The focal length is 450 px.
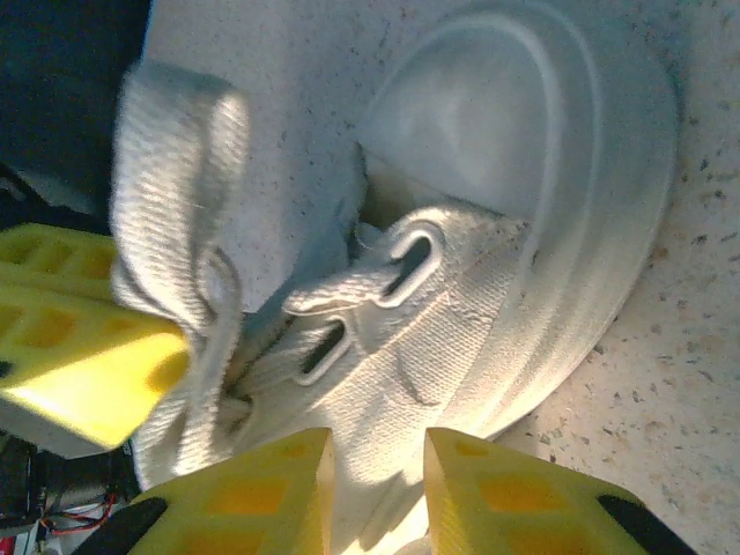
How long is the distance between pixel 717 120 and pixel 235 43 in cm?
31.9

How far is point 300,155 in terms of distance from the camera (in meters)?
0.249

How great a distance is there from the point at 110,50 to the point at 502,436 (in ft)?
2.162

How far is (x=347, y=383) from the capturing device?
0.115m

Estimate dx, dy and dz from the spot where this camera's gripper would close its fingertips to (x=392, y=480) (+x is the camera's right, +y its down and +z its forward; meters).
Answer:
(0.004, 0.018, 0.027)

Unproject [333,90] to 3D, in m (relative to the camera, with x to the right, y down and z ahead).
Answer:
(-0.019, -0.097, 0.230)

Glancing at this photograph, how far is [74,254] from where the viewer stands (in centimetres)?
11.6

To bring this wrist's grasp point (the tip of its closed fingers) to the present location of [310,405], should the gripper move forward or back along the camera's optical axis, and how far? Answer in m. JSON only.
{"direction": "forward", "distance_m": 0.024}

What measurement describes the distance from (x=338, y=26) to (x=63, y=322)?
19.8 cm

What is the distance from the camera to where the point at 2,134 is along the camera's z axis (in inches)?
21.42

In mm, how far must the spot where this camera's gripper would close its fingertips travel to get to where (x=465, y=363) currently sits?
29

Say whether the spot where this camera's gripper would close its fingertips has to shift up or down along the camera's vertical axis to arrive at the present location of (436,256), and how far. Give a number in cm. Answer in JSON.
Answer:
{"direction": "up", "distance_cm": 4.1}

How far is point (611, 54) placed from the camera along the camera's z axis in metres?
0.094

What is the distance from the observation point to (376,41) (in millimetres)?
207

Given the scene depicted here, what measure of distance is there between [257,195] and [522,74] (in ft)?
0.715

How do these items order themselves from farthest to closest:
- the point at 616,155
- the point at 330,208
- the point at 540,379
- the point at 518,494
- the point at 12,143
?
the point at 12,143 > the point at 330,208 > the point at 540,379 > the point at 616,155 > the point at 518,494

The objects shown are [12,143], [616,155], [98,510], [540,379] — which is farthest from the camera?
[12,143]

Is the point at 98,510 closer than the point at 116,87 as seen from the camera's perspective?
Yes

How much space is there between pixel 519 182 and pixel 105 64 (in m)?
0.655

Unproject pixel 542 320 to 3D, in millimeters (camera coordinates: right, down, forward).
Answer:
(38, 9, 100)

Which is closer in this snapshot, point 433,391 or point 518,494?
point 518,494

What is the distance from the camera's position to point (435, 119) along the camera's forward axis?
106mm

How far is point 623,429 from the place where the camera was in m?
0.118

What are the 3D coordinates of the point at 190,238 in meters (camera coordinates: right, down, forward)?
(-0.035, -0.008, 0.087)

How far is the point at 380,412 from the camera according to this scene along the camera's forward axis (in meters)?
0.114

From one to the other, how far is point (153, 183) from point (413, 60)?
72mm

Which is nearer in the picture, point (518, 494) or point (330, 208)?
point (518, 494)
